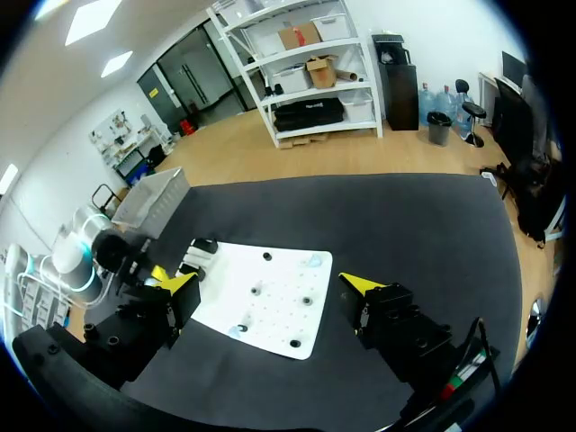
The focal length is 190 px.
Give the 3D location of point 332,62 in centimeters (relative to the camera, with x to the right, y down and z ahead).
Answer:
(52.0, -135.3, 130.0)

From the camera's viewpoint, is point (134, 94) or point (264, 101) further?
point (134, 94)

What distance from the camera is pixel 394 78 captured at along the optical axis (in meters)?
1.195

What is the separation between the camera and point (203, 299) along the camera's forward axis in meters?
0.292

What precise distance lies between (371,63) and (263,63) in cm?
93.8

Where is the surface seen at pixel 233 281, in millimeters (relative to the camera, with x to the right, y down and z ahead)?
(-70, 119, 298)

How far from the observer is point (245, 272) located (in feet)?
0.991

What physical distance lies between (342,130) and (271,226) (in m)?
1.904

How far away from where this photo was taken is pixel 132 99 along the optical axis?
3036mm

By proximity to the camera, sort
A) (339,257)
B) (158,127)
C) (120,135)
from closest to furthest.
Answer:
(339,257), (120,135), (158,127)

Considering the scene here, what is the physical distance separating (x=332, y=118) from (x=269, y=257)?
1.818 metres

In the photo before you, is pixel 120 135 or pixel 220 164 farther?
pixel 120 135

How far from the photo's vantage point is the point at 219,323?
0.252 metres

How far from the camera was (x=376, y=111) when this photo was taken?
141.0 cm

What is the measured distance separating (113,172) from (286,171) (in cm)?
383.4

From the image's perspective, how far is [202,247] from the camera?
35.0 cm

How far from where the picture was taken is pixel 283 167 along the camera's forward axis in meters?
1.787

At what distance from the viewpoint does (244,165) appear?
2.096m

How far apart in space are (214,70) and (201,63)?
1.165 ft

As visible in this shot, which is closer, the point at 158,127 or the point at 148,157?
the point at 148,157

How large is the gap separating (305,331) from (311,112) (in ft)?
6.337

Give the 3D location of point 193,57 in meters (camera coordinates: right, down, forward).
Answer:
(-1.639, -3.074, 2.630)

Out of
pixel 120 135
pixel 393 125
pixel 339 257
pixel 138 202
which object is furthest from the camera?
pixel 120 135
